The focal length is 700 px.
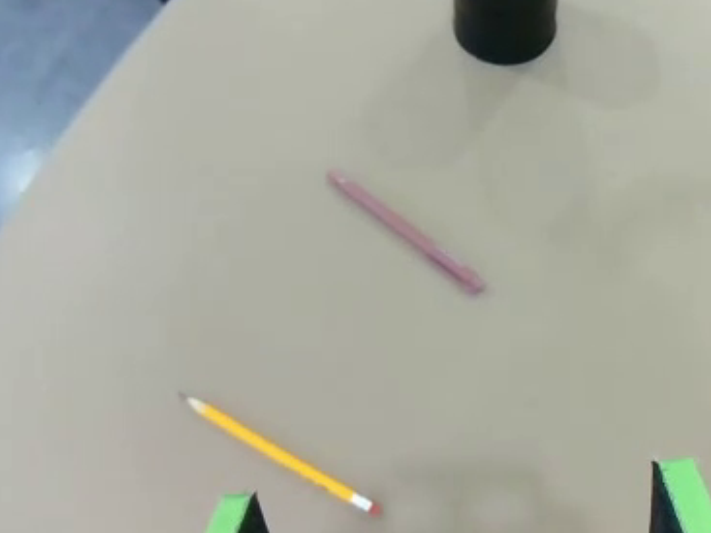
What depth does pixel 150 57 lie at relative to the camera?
0.583 metres

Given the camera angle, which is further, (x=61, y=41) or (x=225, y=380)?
(x=61, y=41)

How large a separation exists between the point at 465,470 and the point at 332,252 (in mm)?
176

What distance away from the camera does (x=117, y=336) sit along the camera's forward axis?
50.9 cm

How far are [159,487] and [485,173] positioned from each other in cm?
32.2

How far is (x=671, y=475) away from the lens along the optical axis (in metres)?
0.121

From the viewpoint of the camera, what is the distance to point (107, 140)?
1.853 ft

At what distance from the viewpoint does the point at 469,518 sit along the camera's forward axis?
42.6 cm

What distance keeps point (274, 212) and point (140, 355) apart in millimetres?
144

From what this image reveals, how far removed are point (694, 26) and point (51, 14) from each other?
194.9 centimetres

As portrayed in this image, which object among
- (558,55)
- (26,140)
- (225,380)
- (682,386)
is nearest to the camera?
(682,386)

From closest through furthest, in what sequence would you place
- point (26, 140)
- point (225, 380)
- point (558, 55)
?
point (225, 380) < point (558, 55) < point (26, 140)

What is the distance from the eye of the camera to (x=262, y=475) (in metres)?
0.458

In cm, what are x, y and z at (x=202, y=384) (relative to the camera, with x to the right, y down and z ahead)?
(-10.9, 8.2, 48.6)

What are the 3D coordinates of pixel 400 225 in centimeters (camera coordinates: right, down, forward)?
(3.1, -2.9, 49.2)

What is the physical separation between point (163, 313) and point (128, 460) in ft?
0.361

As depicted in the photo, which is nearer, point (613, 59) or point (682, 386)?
point (682, 386)

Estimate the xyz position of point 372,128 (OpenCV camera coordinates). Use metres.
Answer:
(0.012, -0.103, 0.522)

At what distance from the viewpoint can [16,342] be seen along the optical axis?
525 mm

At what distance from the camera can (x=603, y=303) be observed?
1.484 ft

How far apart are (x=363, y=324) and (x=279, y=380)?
6.9cm

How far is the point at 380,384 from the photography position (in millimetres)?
463

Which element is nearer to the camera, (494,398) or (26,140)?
(494,398)
